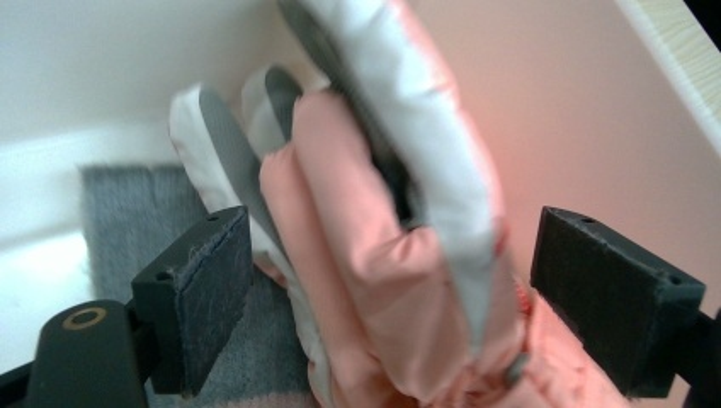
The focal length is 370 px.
In camera coordinates, the grey cloth seen at (128, 230) has a depth of 16.6 cm.
The spot at (218, 320) is at a depth of 7.8 cm.
The spot at (68, 172) sits 16.4 cm from the camera.
The distance from the camera to the spot at (17, 274) is 14.7 cm.
From where the picture was taken, the spot at (187, 192) is about 18.0 cm away.
